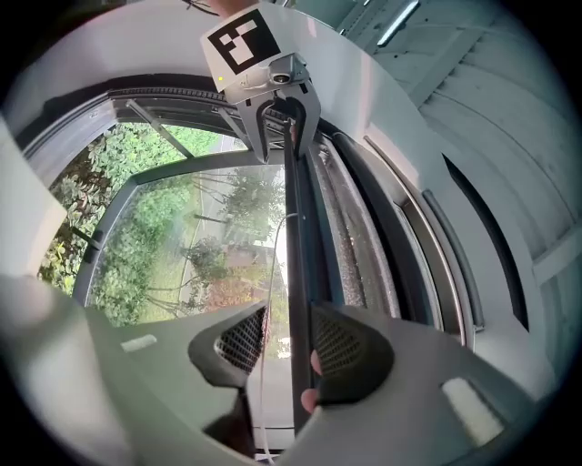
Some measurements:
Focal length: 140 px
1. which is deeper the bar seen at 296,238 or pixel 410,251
That would be pixel 410,251.
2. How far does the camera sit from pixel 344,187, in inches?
It's 10.2 in away.
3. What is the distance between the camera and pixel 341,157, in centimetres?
About 32.6 cm from the camera.
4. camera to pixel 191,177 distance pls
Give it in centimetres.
It's 41.7 cm away.
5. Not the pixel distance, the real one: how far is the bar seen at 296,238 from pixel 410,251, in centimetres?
roughly 17.6 cm
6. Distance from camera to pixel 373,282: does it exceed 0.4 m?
No.
